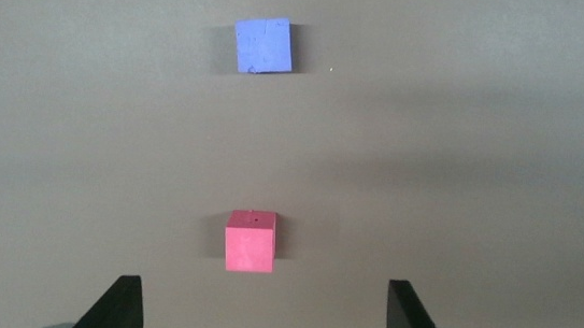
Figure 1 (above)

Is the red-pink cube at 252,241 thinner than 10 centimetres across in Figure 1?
Yes

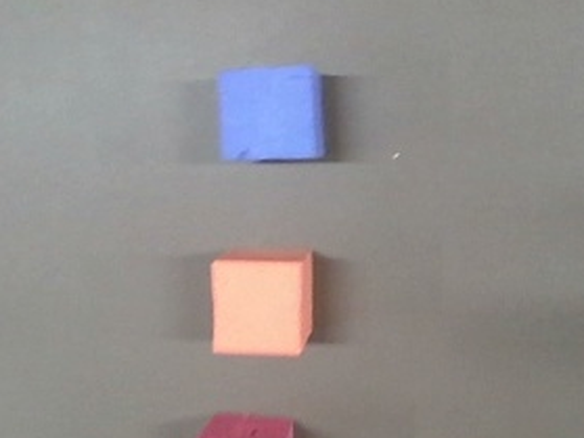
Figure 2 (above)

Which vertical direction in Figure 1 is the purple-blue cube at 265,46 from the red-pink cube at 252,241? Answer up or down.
Up

